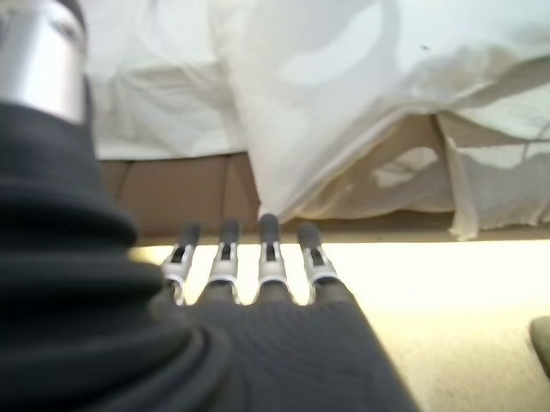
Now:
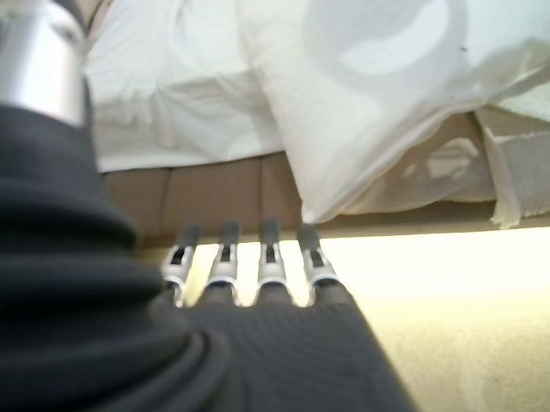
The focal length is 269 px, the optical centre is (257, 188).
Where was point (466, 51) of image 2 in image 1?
[426, 49]
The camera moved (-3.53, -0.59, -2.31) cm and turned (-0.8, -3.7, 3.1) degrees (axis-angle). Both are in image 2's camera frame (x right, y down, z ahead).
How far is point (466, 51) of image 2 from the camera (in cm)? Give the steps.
In image 1: (426, 49)
Lens distortion: too large to triangulate
Depth ≈ 28.4 cm
